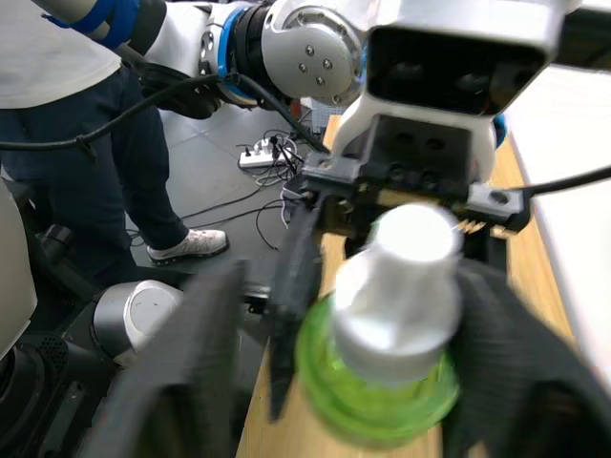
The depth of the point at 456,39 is 9 cm.
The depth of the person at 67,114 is 60 cm.
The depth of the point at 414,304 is 7 cm.
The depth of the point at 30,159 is 60 cm.
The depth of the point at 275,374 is 10 cm.
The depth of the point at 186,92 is 27 cm.
